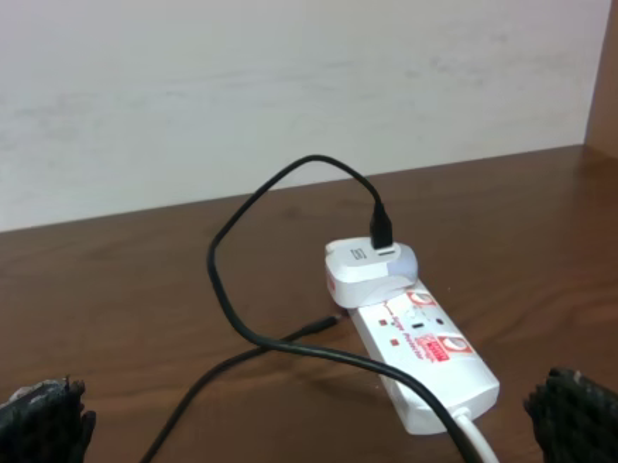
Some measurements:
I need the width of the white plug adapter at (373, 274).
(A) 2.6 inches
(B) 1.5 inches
(A)
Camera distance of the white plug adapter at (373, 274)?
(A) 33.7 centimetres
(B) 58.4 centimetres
(A)
